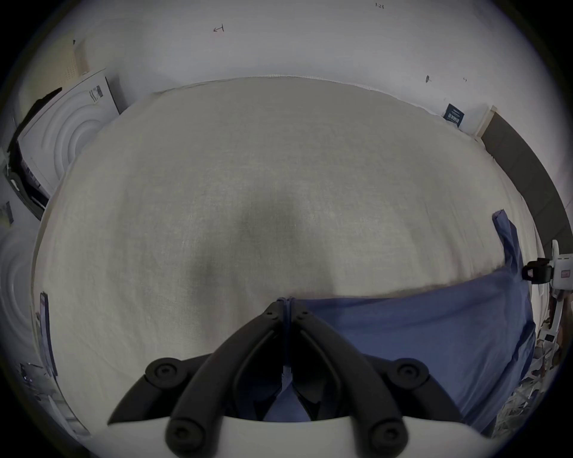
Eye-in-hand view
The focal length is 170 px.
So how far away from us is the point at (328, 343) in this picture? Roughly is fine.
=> Roughly 62 mm
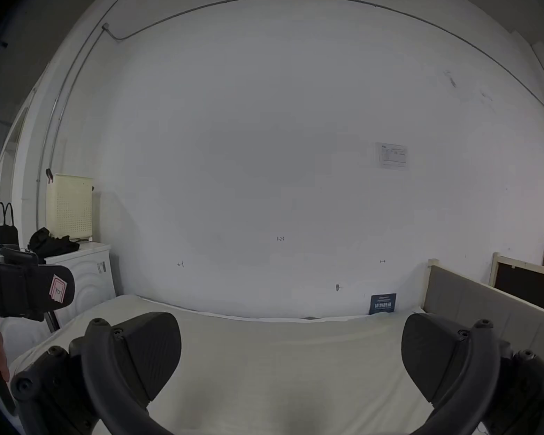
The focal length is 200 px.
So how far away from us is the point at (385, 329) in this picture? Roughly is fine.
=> Roughly 803 mm
